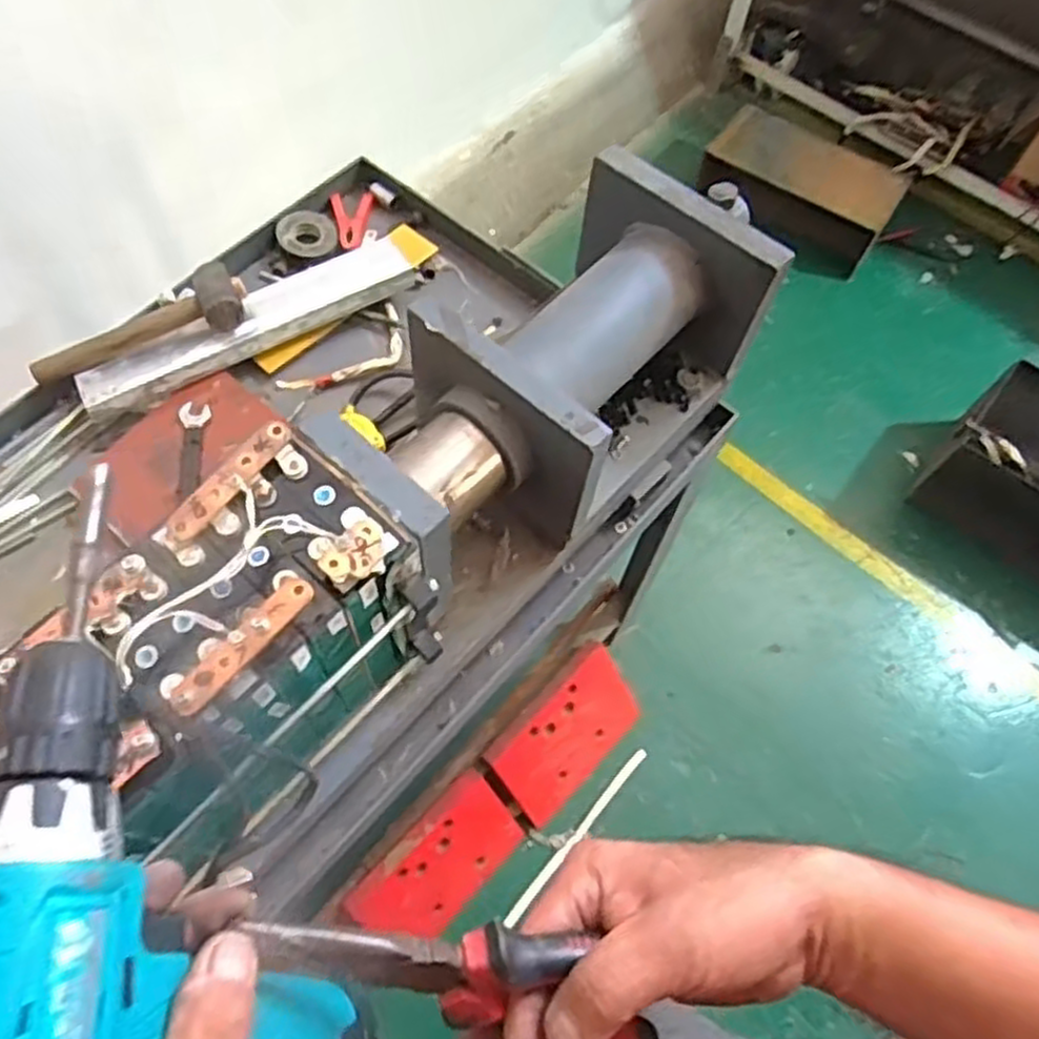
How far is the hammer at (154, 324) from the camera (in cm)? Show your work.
Edges: (37, 382), (229, 273)
Real size parallel to the image plane ≈ 25.1 cm
Size in the image = √((229 − 37)² + (382 − 273)²) = 221 px
Focal length ≈ 810 px
Distance = focal length × real size ÷ size in the image = 810 × 25.1 ÷ 221 = 92.0 cm
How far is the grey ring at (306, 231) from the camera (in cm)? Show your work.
Edges: (274, 233), (337, 233)
Real size parallel to the image plane ≈ 8.2 cm
Size in the image = 337 − 274 = 63 px
Distance = focal length × real size ÷ size in the image = 810 × 8.2 ÷ 63 = 105.4 cm
